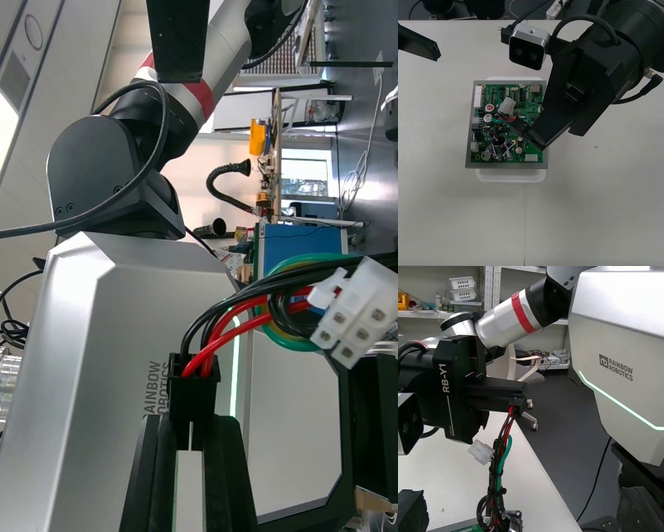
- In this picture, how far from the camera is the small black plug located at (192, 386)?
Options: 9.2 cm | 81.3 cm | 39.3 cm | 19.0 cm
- 9.2 cm
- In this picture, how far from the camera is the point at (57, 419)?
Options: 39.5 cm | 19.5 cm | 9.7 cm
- 19.5 cm
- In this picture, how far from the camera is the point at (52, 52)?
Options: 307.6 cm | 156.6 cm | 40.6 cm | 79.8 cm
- 307.6 cm
